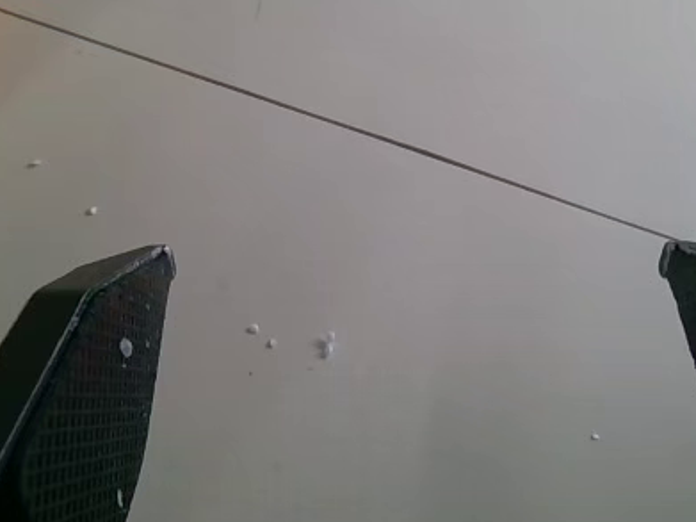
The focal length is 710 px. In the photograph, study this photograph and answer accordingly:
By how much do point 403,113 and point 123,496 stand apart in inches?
7.06

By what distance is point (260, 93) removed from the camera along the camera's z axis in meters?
0.237

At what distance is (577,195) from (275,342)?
10.6 cm

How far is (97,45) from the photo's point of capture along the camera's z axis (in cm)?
24.9

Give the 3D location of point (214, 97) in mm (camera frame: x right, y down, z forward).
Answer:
(-45, -56, 236)

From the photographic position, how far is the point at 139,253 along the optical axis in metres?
0.095

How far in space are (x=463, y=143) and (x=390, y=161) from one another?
0.025m

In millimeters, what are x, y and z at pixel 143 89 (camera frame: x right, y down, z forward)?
(-71, -59, 237)

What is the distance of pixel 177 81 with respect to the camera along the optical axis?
0.786 ft

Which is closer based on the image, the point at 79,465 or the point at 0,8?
the point at 79,465

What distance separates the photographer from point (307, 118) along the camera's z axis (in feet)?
0.760

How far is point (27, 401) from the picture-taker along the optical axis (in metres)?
0.061

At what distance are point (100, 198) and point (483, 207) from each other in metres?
0.117

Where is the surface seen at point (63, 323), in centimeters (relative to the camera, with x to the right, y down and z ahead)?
(-2.9, 0.6, 7.0)

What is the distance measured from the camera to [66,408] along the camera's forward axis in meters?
0.066

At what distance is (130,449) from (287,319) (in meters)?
0.106

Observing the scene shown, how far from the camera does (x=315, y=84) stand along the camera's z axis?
0.788 ft

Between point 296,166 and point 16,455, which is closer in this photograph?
point 16,455

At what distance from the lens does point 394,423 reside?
17.1 cm
